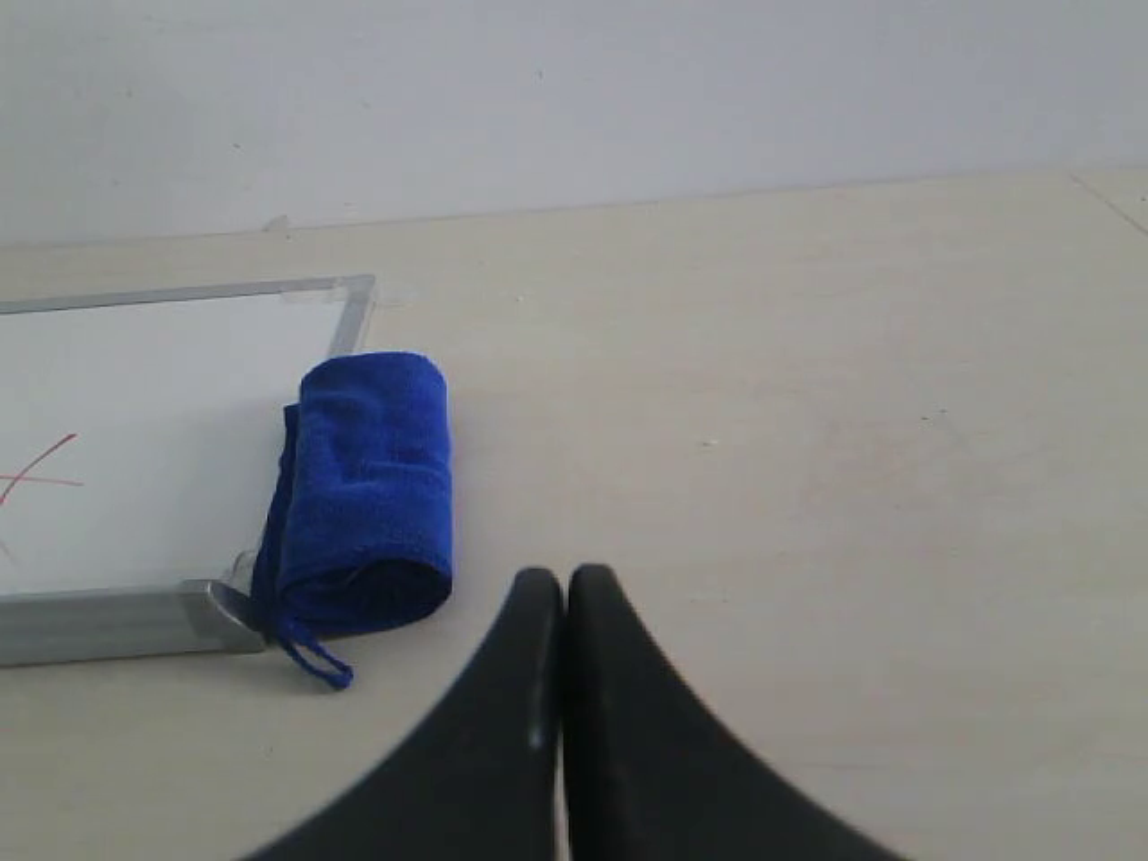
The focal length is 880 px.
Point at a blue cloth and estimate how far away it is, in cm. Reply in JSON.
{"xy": [352, 560], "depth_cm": 34.3}
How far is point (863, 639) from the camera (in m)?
0.331
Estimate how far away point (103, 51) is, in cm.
59.8
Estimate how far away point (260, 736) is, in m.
0.318
